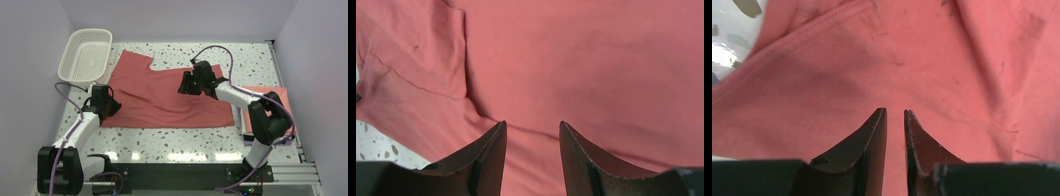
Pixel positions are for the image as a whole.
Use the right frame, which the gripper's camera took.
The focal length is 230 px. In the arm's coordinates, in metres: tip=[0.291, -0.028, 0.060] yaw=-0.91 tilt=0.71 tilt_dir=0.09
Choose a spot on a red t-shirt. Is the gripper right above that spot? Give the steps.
Red t-shirt: at (952, 48)
Spot straight below the gripper: (871, 90)
Offset right in the picture ≈ 0.077 m
Offset up in the picture ≈ 0.030 m
Picture right, in the arm's axes = (cos(yaw), sin(yaw)) = (cos(-0.91), sin(-0.91)) = (0.614, -0.790)
Picture up, in the arm's axes = (-sin(yaw), cos(yaw)) = (0.790, 0.614)
Move = offset right · picture right + offset up · picture up = 0.077 · (0.614, -0.790) + 0.030 · (0.790, 0.614) = (0.071, -0.042) m
Goal = tip + move = (0.291, -0.028) + (0.071, -0.042) = (0.362, -0.070) m
Distance to move = √(0.071² + (-0.042)²) = 0.082 m
Lined up (within 0.02 m)? 0.082 ≥ 0.02, so no
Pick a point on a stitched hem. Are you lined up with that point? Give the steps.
Stitched hem: at (808, 19)
Spot straight below the gripper: (871, 90)
Offset right in the picture ≈ -0.043 m
Offset up in the picture ≈ 0.057 m
Picture right, in the arm's axes = (cos(yaw), sin(yaw)) = (cos(-0.91), sin(-0.91)) = (0.614, -0.790)
Picture up, in the arm's axes = (-sin(yaw), cos(yaw)) = (0.790, 0.614)
Move = offset right · picture right + offset up · picture up = -0.043 · (0.614, -0.790) + 0.057 · (0.790, 0.614) = (0.019, 0.069) m
Goal = tip + move = (0.291, -0.028) + (0.019, 0.069) = (0.310, 0.041) m
Distance to move = √(0.019² + 0.069²) = 0.072 m
Lined up (within 0.02 m)? 0.072 ≥ 0.02, so no
